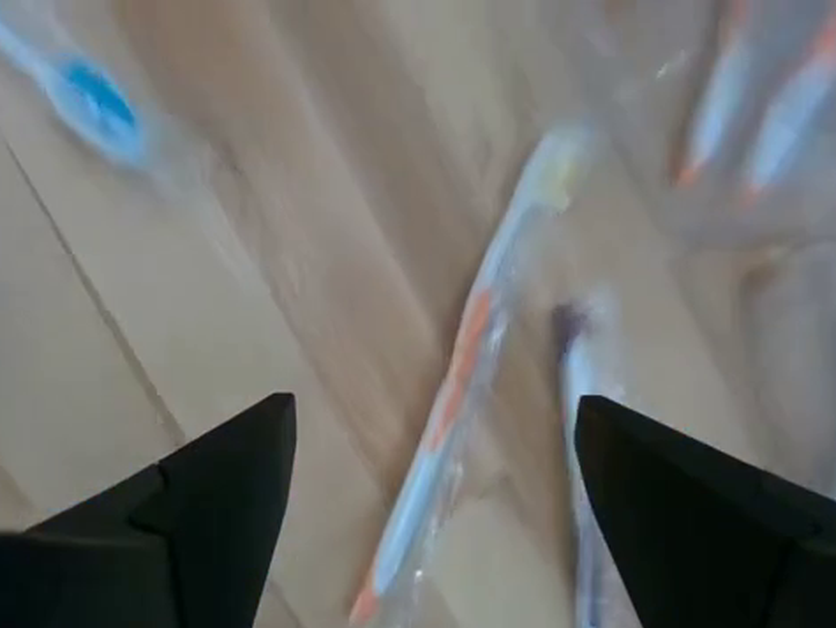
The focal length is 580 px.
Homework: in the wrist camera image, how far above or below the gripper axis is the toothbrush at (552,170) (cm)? Relative to where the jaws point in the wrist view, the toothbrush at (552,170) is 3 cm up.
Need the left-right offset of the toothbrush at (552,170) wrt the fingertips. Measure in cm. The off-center distance of the toothbrush at (552,170) from the gripper centerline is 6 cm right.
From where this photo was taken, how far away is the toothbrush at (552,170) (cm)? Measured from the camera, the toothbrush at (552,170) is 22 cm away.
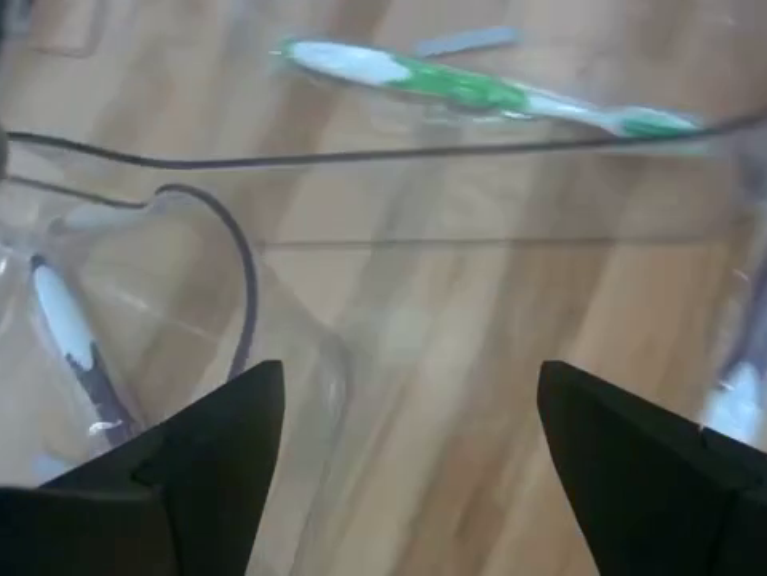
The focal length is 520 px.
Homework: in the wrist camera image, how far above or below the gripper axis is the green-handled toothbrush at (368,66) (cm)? Relative to where the jaws point in the wrist view, the green-handled toothbrush at (368,66) is 7 cm up.
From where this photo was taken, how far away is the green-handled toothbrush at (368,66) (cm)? Measured from the camera, the green-handled toothbrush at (368,66) is 23 cm away.
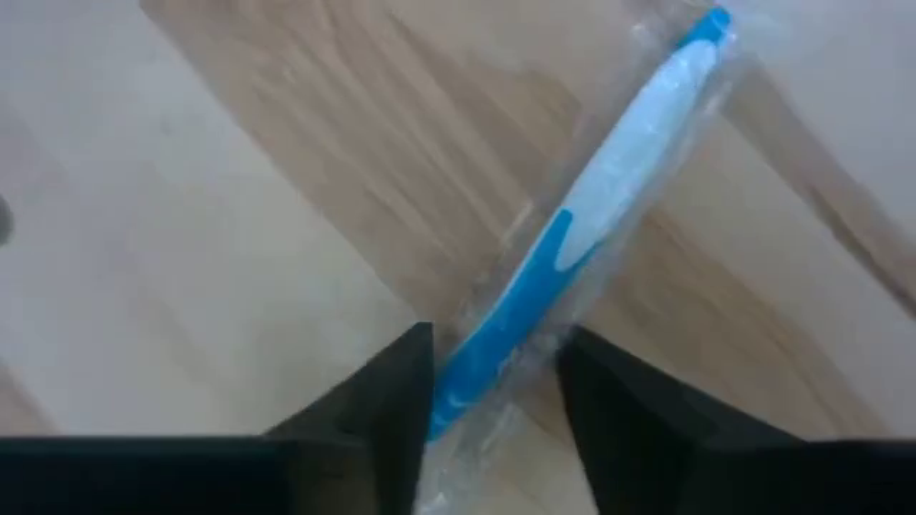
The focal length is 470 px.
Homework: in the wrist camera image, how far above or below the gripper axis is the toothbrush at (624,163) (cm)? Relative to where the jaws point in the wrist view, the toothbrush at (624,163) is 4 cm up.
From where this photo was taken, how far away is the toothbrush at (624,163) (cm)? Measured from the camera, the toothbrush at (624,163) is 10 cm away.
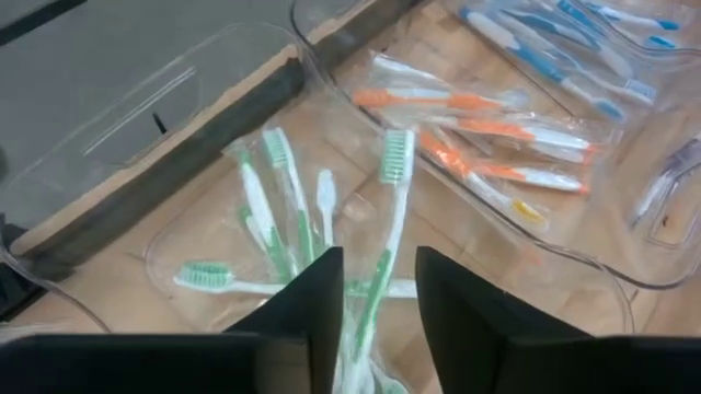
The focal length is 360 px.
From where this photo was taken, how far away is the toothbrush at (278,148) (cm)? Measured from the camera, the toothbrush at (278,148) is 26 cm away.
